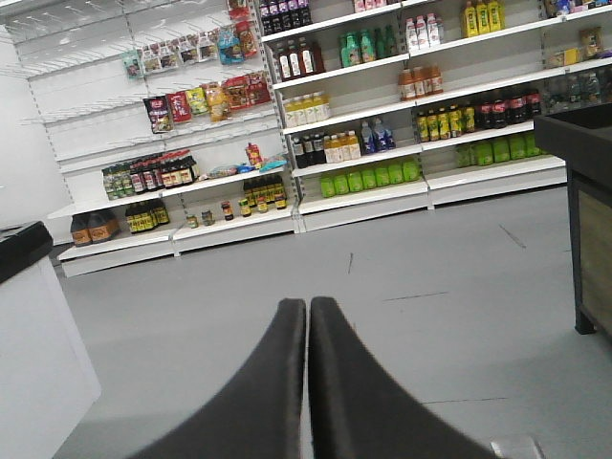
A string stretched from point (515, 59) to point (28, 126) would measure 3.5m.
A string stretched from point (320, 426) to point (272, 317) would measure 2.1m.
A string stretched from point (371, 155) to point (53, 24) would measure 2.4m.
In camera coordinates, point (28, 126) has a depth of 3.6m.
